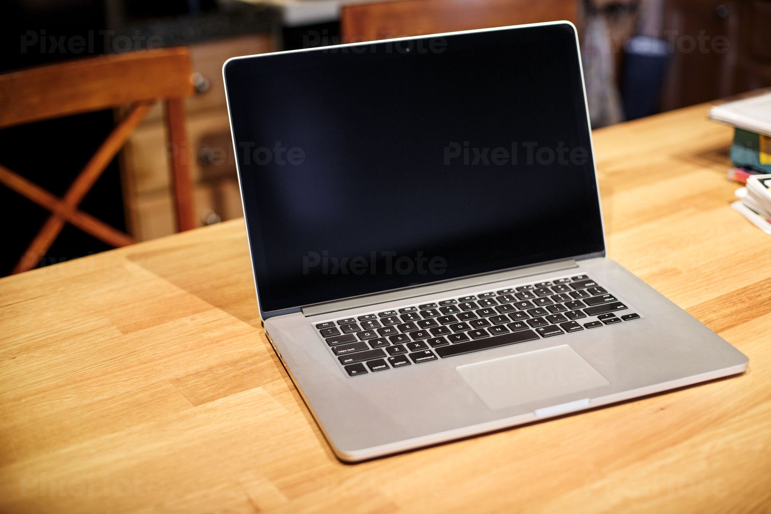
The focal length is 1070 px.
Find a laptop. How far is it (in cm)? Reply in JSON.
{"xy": [443, 241], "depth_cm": 100.2}
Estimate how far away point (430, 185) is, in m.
1.00
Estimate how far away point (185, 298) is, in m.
1.03
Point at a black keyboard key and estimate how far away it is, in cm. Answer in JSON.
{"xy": [486, 343], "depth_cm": 90.9}
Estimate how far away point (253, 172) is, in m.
0.95
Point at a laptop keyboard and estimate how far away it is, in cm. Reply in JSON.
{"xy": [470, 323], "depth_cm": 93.7}
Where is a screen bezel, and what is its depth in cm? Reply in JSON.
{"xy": [253, 212], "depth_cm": 95.1}
